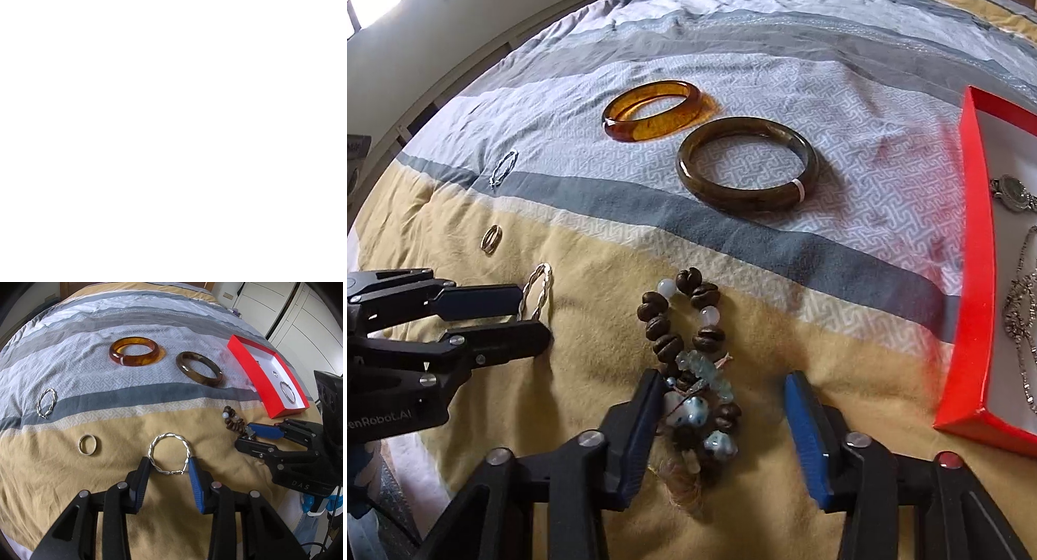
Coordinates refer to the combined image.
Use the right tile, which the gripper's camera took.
how far away is the spot at pixel 696,509 from the camera in this shot
I need it in mm. A rough figure will do. Answer in JSON.
Answer: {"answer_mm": 90}
Could you check which is nearer to the camera, the spot at pixel 683,309 or the spot at pixel 656,44? Answer in JSON.
Answer: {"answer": "spot at pixel 683,309"}
Guess how far the spot at pixel 792,394 is from the lens. I need it in mm. A rough figure will do. Answer in JSON.
Answer: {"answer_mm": 97}
